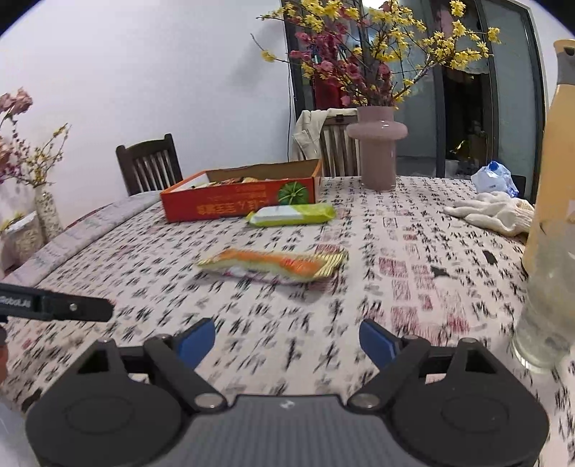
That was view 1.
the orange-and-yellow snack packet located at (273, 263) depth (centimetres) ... 29
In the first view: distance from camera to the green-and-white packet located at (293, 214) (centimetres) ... 43
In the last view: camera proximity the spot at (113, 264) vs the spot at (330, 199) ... spot at (113, 264)
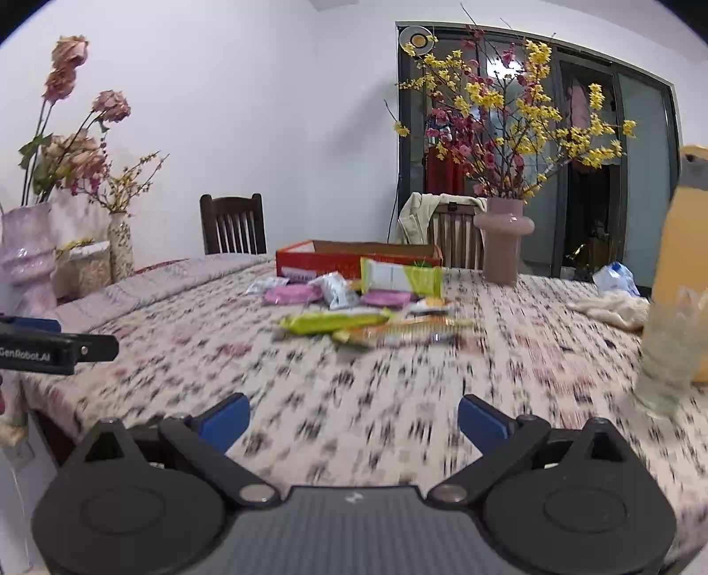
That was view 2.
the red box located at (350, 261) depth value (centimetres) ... 60
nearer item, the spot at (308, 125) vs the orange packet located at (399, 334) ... orange packet located at (399, 334)
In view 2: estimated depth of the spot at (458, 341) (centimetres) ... 39
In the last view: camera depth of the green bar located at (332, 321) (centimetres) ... 40
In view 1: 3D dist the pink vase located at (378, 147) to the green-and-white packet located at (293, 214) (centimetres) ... 29
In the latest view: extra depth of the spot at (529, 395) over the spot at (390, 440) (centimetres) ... 5
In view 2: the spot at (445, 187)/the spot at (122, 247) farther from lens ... spot at (445, 187)
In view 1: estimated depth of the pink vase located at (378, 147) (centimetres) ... 54
